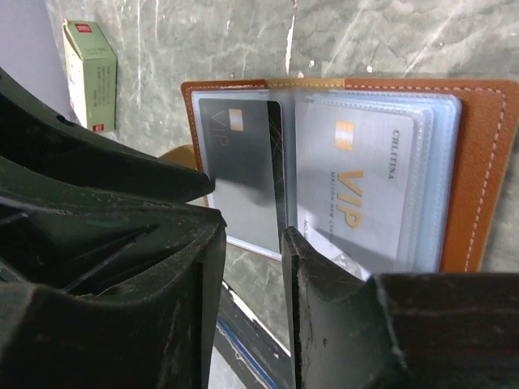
Q: What direction, left or right, puts the gripper in line with the small box near [91, 58]?
A: left
Q: What direction, left or right, puts the gripper in line with the brown card holder near [489, 100]?
A: right
Q: What direction, left or right, puts the gripper in line with the white VIP card near [353, 149]?
A: right
